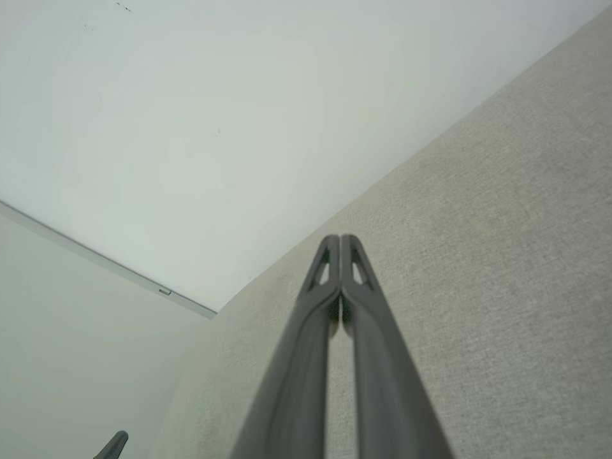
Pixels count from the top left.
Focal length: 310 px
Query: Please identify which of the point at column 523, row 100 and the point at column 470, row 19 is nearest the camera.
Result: The point at column 523, row 100
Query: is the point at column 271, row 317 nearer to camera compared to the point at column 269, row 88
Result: Yes
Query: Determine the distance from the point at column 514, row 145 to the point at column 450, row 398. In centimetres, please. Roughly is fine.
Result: Roughly 23 cm
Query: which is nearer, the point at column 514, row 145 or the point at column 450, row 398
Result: The point at column 450, row 398
